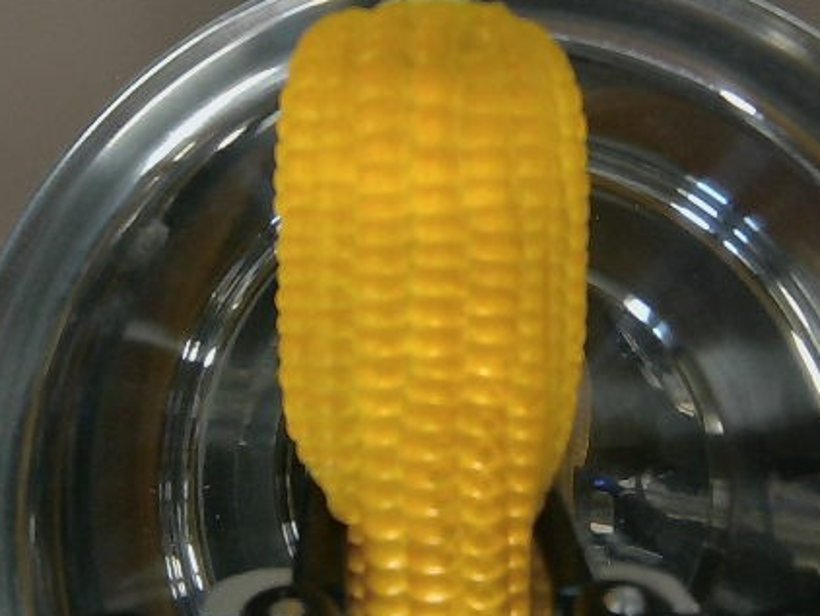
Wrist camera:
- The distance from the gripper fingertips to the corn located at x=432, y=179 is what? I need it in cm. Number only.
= 6.6
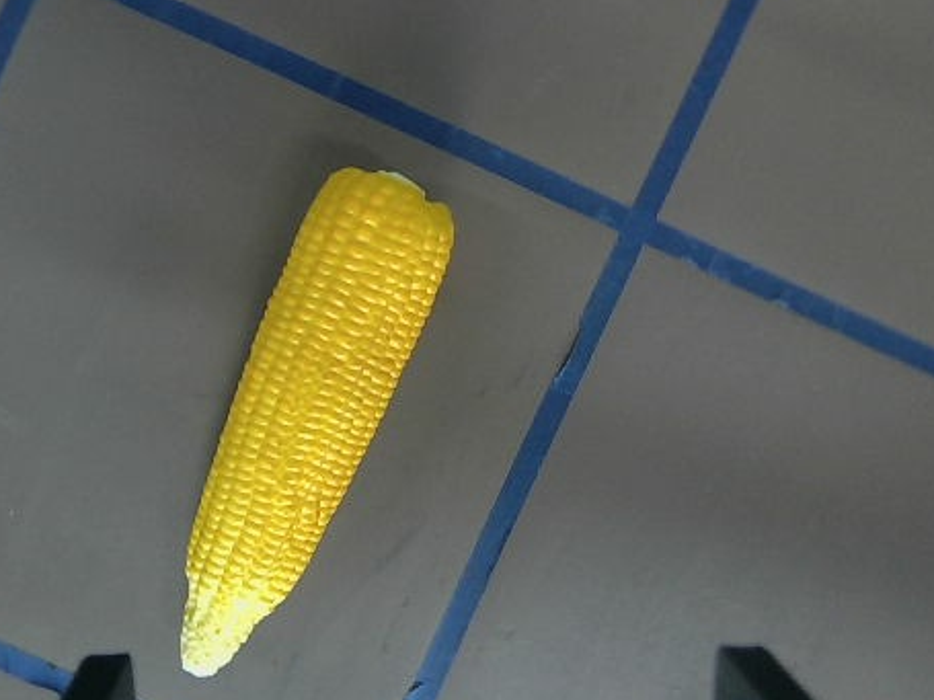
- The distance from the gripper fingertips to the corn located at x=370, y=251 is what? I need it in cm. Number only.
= 16.2
